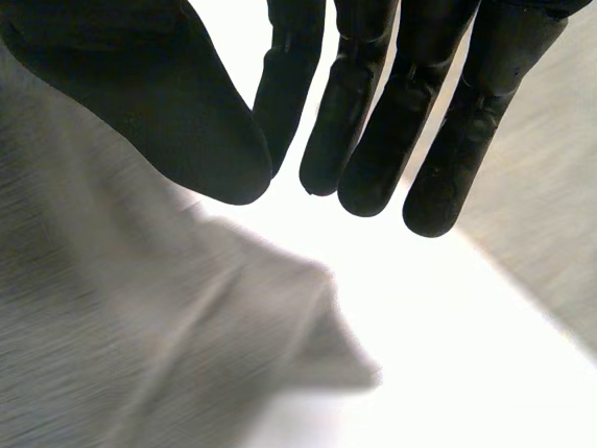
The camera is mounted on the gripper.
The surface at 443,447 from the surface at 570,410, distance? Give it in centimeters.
~17.6 centimeters
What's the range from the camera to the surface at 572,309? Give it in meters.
The surface at 572,309 sits about 0.521 meters away.
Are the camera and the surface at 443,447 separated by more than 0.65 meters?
no
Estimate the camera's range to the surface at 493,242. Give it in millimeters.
606 millimeters from the camera.
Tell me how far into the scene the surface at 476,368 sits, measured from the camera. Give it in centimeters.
Estimated at 41.6 centimeters.
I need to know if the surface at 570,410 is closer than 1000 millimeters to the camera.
yes
